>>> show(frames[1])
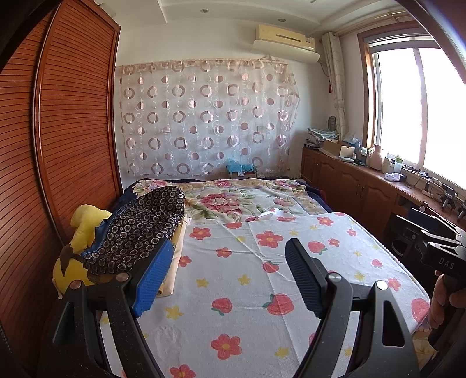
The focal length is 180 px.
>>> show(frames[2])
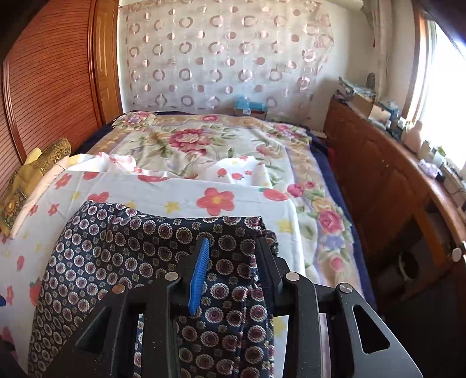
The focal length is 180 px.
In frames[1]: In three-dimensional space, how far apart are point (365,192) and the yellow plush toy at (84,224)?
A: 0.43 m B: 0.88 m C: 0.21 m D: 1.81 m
D
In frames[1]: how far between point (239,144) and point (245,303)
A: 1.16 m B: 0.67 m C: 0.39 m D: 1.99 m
D
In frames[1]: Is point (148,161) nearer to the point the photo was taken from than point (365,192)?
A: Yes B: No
B
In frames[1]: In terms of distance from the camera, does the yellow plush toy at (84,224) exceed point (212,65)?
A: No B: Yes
A
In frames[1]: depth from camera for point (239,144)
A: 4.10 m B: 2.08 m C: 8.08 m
B
